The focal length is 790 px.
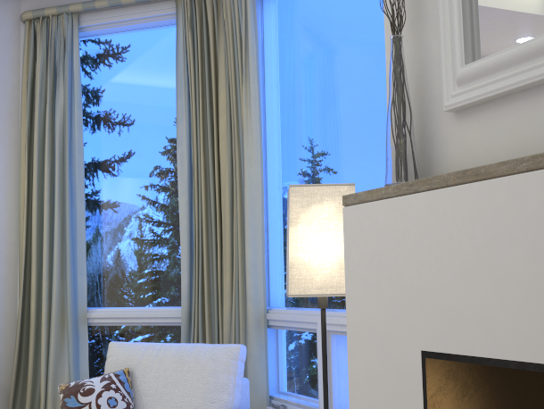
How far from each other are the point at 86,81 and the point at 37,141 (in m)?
0.42

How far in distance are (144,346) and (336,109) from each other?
47.0 inches

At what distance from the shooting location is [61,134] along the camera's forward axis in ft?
13.3

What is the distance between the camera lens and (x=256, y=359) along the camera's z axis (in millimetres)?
3404

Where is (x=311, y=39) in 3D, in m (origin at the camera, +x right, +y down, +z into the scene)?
(0.16, -0.68, 3.28)

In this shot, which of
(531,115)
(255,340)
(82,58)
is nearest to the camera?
(531,115)

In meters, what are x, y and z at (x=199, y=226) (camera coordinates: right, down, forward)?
(-0.35, 0.11, 3.79)

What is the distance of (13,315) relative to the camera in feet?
13.4

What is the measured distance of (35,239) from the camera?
4015mm

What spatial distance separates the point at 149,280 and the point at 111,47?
1255 mm

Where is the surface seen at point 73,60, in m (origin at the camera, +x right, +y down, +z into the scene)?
(-1.04, -0.75, 4.08)

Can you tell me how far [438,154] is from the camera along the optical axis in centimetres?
176

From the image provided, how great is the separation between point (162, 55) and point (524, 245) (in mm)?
2984

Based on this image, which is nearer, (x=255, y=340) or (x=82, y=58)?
(x=255, y=340)

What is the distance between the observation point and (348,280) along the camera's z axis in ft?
6.24

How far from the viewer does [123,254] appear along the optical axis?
403 centimetres

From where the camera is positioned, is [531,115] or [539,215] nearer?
[539,215]

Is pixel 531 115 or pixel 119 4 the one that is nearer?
pixel 531 115

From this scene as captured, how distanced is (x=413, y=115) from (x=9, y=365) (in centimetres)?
298

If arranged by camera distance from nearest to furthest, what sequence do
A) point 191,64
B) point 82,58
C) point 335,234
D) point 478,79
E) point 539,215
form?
1. point 539,215
2. point 478,79
3. point 335,234
4. point 191,64
5. point 82,58

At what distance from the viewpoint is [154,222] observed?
3.99 m

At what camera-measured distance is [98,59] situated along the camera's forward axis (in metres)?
4.18

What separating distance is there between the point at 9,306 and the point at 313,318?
1.85 metres
